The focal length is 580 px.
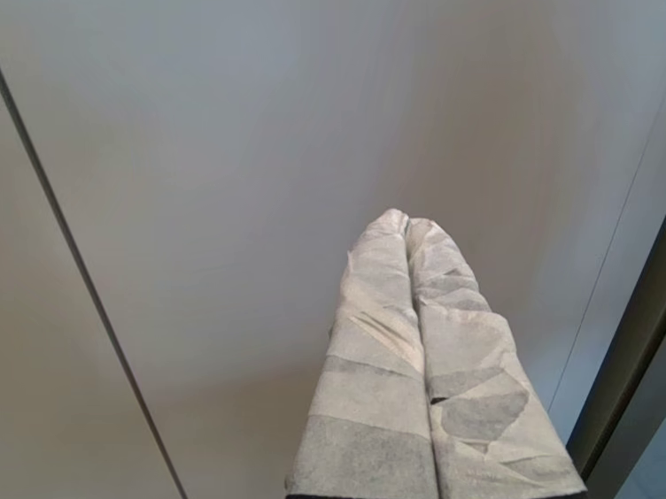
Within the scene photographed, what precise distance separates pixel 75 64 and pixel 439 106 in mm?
211

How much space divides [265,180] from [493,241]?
21.7cm

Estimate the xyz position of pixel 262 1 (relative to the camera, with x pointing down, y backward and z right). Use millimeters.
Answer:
(-123, -292, -36)

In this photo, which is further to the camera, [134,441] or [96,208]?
[134,441]

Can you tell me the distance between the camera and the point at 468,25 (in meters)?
0.345

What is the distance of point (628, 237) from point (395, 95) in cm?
33.7

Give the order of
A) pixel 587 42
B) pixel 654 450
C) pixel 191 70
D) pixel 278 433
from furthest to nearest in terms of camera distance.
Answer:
pixel 654 450 > pixel 278 433 > pixel 587 42 > pixel 191 70

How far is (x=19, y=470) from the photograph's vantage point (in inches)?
16.94

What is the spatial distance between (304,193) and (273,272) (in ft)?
0.213

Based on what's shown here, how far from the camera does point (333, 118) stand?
349 mm

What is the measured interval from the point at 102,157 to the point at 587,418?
0.758 m

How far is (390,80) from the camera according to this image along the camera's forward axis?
1.143ft

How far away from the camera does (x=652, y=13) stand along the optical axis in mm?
399

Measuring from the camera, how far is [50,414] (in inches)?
16.07

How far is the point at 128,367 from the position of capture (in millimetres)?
413

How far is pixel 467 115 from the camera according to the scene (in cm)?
38.8

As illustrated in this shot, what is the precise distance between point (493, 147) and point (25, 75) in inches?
11.55

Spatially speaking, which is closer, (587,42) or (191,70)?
(191,70)

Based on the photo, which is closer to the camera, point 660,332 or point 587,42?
point 587,42

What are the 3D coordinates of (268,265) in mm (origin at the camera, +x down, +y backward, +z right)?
(11, -400, -45)

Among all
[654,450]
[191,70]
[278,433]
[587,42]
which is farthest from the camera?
[654,450]

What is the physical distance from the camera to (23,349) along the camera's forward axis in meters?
0.365

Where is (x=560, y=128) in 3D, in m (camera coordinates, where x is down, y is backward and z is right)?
(-0.090, -0.431, 0.168)
